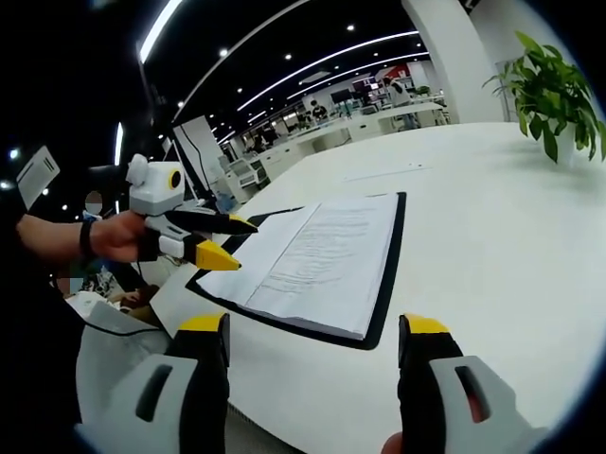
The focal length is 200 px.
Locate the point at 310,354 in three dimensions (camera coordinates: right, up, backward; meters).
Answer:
(0.000, -0.133, -0.188)

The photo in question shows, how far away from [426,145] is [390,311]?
654 mm

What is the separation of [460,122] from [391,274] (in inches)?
107.40

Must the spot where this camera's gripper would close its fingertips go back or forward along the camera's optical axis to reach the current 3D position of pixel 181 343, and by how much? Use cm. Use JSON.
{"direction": "back", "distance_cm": 3.5}

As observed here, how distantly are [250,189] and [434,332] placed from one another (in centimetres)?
367.2

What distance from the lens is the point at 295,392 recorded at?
153 millimetres

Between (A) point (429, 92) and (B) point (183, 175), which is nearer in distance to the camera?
(B) point (183, 175)

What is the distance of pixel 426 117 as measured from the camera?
11.589 feet

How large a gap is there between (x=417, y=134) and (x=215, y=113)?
5.53 m

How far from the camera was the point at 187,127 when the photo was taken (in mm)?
3689

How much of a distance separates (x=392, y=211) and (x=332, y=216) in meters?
0.12

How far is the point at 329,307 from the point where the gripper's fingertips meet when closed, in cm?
9.7

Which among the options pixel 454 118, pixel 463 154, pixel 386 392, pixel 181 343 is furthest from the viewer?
pixel 454 118

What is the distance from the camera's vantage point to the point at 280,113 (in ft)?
17.06

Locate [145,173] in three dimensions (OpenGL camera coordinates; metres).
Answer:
(-0.201, 0.071, -0.175)

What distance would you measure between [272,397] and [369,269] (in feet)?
0.64

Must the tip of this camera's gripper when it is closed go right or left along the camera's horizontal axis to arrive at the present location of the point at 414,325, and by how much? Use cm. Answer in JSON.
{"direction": "right", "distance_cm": 6.5}

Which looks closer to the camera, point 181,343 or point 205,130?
point 181,343

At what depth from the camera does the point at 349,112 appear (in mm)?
4907

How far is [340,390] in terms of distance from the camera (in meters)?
0.14

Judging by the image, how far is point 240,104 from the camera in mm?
4506

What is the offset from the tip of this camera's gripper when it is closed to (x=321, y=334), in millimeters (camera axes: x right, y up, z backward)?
(8, -55, -80)

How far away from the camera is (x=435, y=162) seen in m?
0.45

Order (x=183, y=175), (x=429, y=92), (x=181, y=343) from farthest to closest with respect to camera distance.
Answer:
(x=429, y=92) → (x=183, y=175) → (x=181, y=343)

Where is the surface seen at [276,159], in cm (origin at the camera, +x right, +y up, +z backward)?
(-49.6, 107.2, -280.8)

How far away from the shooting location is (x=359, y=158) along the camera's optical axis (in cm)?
73.2

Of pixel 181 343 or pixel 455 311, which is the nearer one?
pixel 181 343
